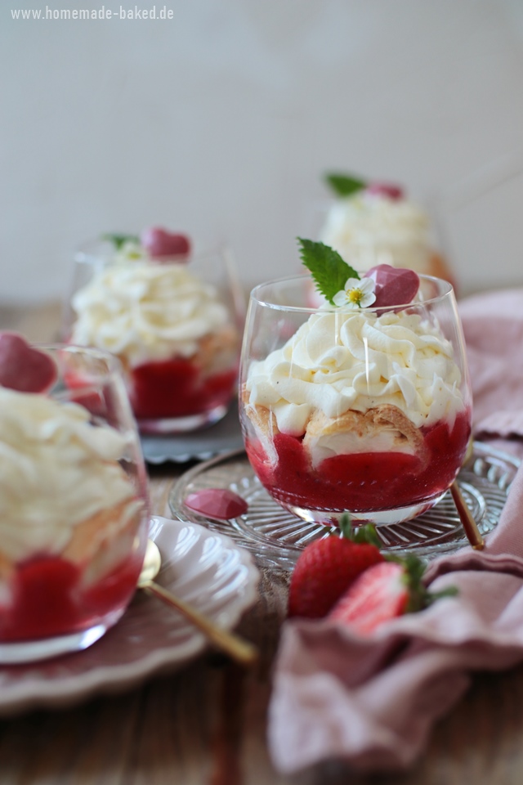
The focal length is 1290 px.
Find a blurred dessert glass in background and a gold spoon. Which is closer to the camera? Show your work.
Blurred dessert glass in background: at (162, 324), depth ≈ 65.0 cm
Gold spoon: at (192, 613), depth ≈ 39.7 cm
Comparison: 39.7 < 65.0
Closer to the camera: gold spoon
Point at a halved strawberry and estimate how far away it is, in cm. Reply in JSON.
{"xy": [384, 595], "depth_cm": 39.9}
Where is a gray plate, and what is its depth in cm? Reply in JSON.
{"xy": [195, 441], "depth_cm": 63.4}
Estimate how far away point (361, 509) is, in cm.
48.2
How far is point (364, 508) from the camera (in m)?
0.481
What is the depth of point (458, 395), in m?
0.482
